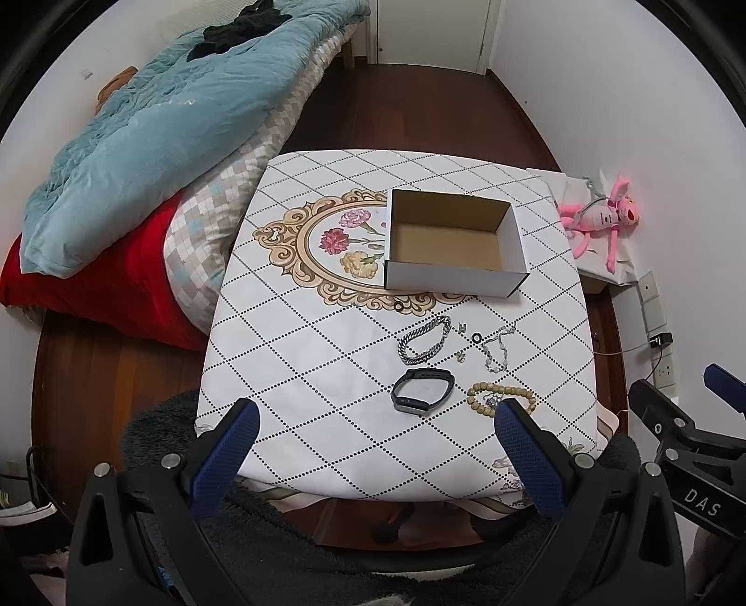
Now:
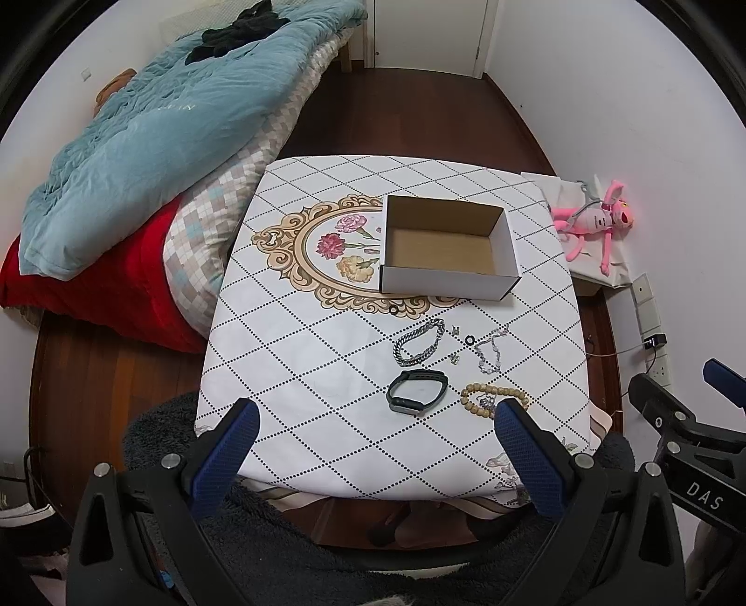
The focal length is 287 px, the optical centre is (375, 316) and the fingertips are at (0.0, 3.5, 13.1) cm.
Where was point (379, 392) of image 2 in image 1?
[383, 391]
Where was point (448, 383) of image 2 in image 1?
[454, 382]
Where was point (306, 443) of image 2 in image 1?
[308, 443]
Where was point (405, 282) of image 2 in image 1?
[411, 278]
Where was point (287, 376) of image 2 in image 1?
[289, 375]
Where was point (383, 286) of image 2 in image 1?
[388, 282]
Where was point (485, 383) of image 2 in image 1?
[491, 382]
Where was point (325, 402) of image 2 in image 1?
[328, 401]
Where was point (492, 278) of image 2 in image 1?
[499, 274]
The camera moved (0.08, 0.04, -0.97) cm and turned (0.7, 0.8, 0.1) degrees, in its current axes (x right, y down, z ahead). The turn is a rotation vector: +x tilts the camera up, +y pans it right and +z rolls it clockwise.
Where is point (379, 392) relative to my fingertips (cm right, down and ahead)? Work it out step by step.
Match in image 1: (383, 391)
Lens distortion: small
With the camera's turn undone = (383, 391) rotated by (-0.7, -0.8, -0.1) degrees = (379, 395)
Parallax in y = 395 - 392 = 3 px, too small to triangulate
Depth ~ 34.5 cm
Right of the camera ~ 0.5 cm
Down from the camera ~ 9.3 cm
Offset = (right, down, depth) - fingertips = (0.5, 9.3, 34.5) - (0.0, 3.5, 13.1) = (0.5, 5.8, 21.4) cm
Between the fingers? no
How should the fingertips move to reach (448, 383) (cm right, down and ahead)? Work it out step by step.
Match in image 1: (454, 382)
Lens distortion: small
With the camera's turn undone = (454, 382) rotated by (-0.7, -0.8, -0.1) degrees = (450, 385)
Parallax in x = 450 - 448 = 2 px, too small to triangulate
Depth ~ 34.8 cm
Right of the camera ~ 9.3 cm
Down from the camera ~ 8.4 cm
Offset = (right, down, depth) - fingertips = (9.3, 8.4, 34.8) - (0.0, 3.5, 13.1) = (9.3, 4.9, 21.7) cm
Between the fingers? no
